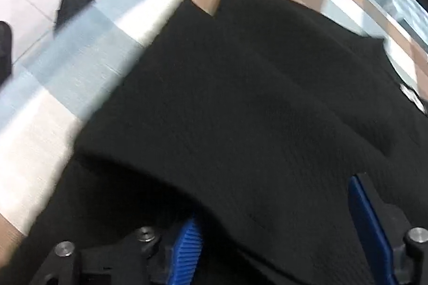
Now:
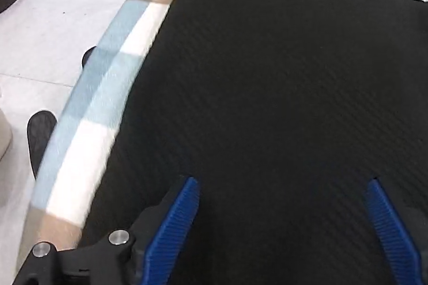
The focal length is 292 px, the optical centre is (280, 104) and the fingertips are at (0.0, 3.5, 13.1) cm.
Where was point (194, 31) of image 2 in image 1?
[202, 43]
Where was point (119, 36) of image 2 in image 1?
[121, 4]
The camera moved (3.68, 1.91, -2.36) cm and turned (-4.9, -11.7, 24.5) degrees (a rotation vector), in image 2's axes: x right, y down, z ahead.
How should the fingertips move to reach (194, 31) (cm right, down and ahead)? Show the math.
Match in image 1: (202, 43)
Lens distortion: small
With the camera's turn undone = (202, 43) rotated by (4.9, 11.7, -24.5) degrees = (238, 45)
Parallax in x = 238 - 194 = 44 px
Pixels from centre = 238 - 280 = -42 px
Depth = (focal length × move right - pixels from centre × move ahead) / parallax = (292 × 3.68 - (-42) × (-2.36)) / 44 = (1074.56 - 99.12) / 44 = 975.44 / 44 = 22.2 cm
Right of the camera ≈ -6.9 cm
Down from the camera ≈ -5.8 cm
Offset = (right, down, depth) - fingertips = (-6.9, -5.8, 22.2) - (0.0, 3.5, 13.1) = (-6.9, -9.3, 9.1) cm
If I closed now, would that point be between the fingertips? no
